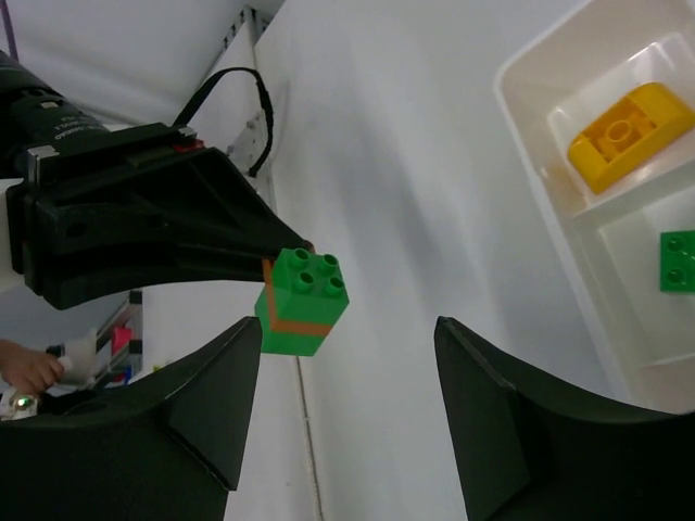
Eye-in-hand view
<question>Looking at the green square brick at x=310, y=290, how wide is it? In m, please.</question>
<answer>0.036 m</answer>
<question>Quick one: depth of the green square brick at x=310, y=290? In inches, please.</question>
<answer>7.9 in from the camera.</answer>
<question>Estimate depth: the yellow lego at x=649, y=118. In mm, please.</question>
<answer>It's roughly 232 mm from the lens.</answer>
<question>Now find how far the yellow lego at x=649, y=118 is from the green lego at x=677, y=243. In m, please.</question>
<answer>Straight line: 0.071 m.</answer>
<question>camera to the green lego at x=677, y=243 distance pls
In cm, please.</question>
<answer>It's about 21.7 cm away.</answer>
